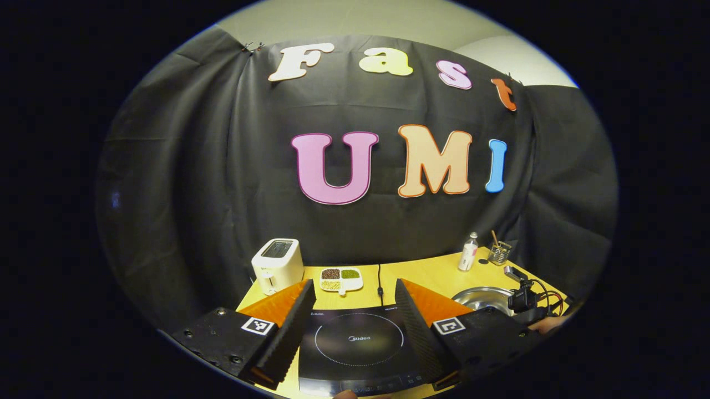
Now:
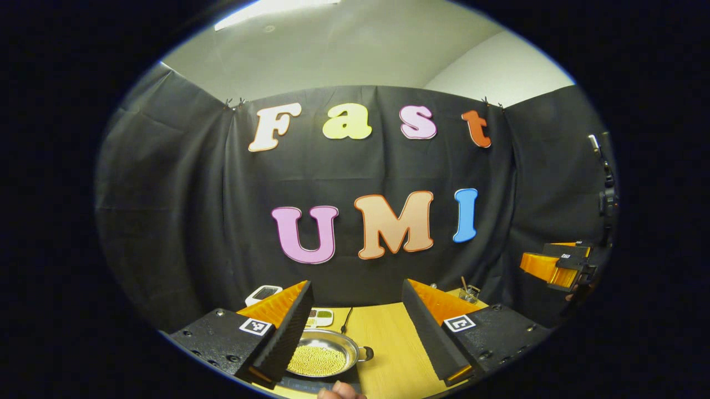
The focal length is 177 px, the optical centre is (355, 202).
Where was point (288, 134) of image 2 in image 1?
[318, 66]
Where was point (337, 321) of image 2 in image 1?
[368, 283]
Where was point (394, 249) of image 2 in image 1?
[434, 188]
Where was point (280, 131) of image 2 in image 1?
[309, 63]
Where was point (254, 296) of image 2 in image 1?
[261, 254]
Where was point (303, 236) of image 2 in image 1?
[330, 169]
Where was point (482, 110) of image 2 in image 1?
[507, 81]
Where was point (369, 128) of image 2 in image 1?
[410, 68]
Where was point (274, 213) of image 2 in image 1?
[295, 141]
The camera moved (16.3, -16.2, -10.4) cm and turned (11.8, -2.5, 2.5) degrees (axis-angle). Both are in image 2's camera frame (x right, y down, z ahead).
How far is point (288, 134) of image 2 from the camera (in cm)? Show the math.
Match in image 1: (318, 66)
Lens distortion: too large to triangulate
Depth by eye: about 72.2 cm
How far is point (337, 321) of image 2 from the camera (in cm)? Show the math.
Match in image 1: (368, 283)
Lens distortion: too large to triangulate
Depth by eye: about 60.9 cm
